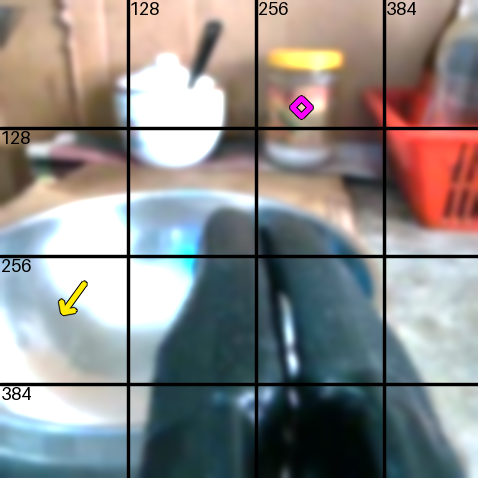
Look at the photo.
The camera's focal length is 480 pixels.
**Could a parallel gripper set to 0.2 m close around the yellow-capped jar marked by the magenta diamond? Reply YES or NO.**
YES

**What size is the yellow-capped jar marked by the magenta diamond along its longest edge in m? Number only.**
0.115

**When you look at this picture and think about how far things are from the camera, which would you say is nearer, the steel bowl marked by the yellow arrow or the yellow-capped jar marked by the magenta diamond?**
steel bowl

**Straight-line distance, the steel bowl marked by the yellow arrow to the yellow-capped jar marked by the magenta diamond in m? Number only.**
0.338

